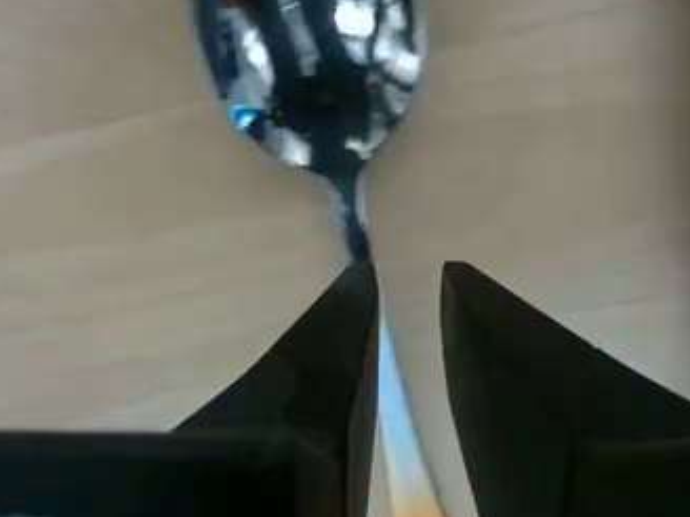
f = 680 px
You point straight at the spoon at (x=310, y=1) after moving 0.5 inches left and 1.8 inches up.
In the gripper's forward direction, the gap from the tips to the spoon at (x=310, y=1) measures 0.5 inches.
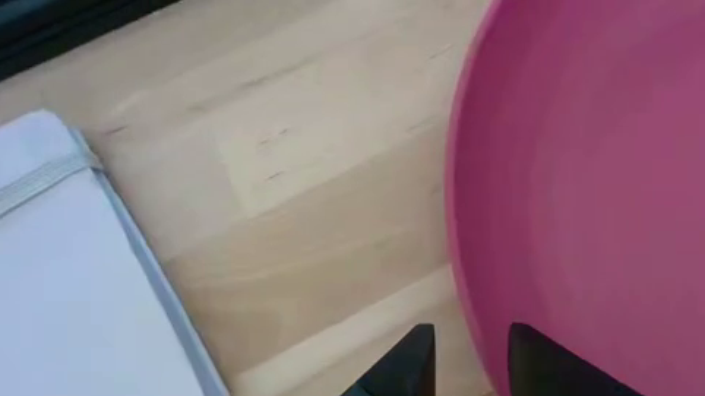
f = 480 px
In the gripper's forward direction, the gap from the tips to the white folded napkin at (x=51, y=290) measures 2.4 inches.
